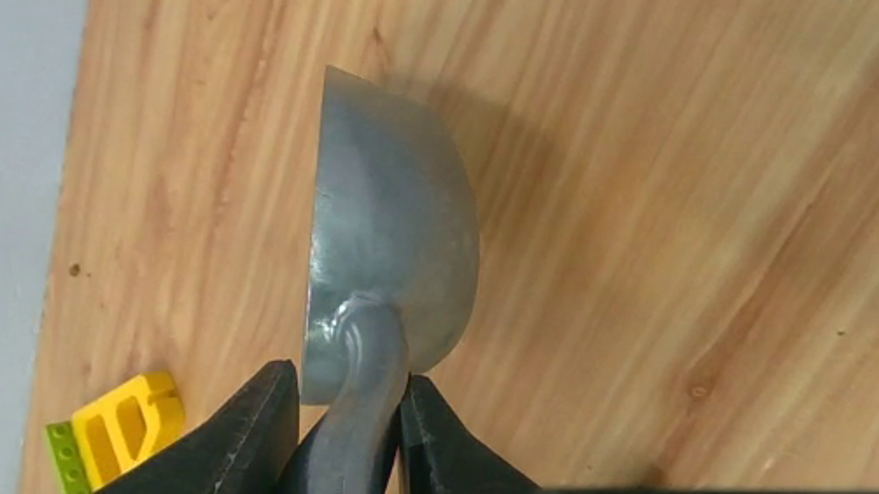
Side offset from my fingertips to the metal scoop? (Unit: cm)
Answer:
That's 0.9 cm right.
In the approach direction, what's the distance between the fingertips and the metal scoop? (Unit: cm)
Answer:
It's 2.6 cm.
